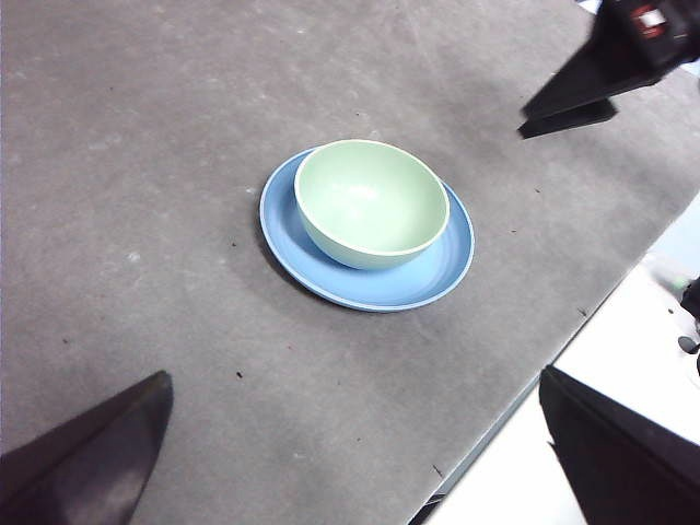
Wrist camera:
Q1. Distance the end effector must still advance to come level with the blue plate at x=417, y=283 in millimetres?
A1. About 300 mm.

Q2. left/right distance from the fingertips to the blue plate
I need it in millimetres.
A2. Right 51 mm.

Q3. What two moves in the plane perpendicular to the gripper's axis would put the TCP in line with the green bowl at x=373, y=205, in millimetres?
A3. Right 14 mm, down 45 mm.

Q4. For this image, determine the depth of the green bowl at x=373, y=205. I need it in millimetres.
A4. About 483 mm.

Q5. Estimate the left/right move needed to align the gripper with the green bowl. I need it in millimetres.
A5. Right 14 mm.

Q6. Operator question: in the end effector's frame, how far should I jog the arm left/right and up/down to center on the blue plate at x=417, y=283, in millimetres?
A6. Right 51 mm, down 100 mm.

